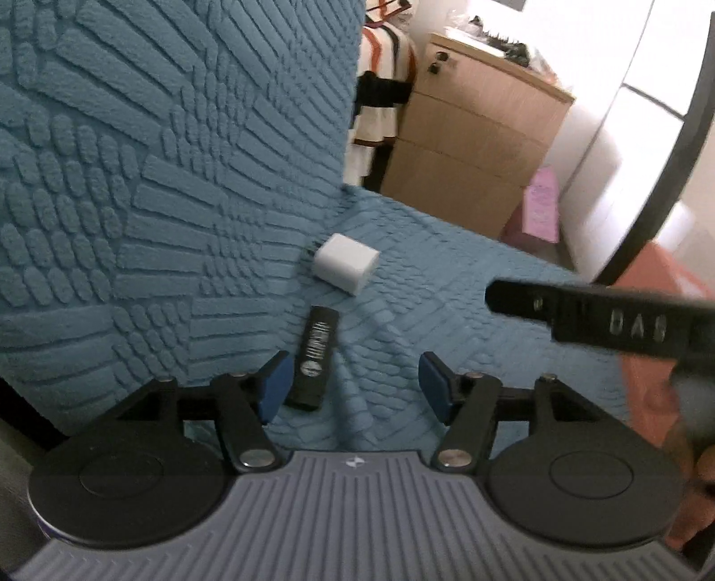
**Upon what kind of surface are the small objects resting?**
They are resting on a blue quilted fabric cover.

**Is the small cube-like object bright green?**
No, it is white.

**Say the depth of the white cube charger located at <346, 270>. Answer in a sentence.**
The camera is 27.4 cm from the white cube charger located at <346, 270>.

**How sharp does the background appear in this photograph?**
Somewhat blurred.

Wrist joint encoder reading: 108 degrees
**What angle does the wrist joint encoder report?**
The wrist joint encoder reports an angle of 108 degrees.

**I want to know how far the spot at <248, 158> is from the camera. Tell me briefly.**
About 18.3 cm.

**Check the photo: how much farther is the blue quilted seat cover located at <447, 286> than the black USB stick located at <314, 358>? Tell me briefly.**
Roughly 8.9 cm farther from the camera.

